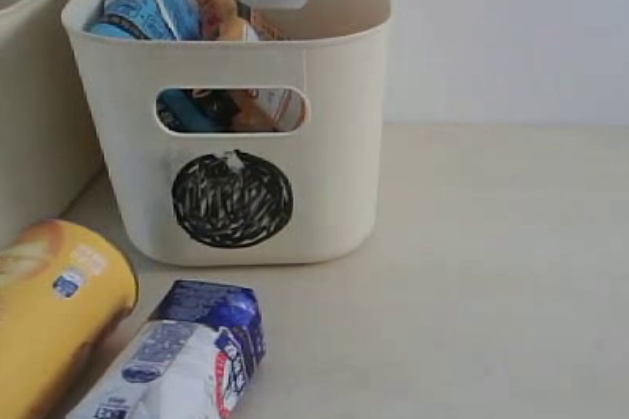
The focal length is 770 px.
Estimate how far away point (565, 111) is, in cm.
66.2
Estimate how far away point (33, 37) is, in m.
0.446
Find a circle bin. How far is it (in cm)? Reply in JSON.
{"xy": [316, 172], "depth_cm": 44.2}
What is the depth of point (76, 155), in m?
0.523
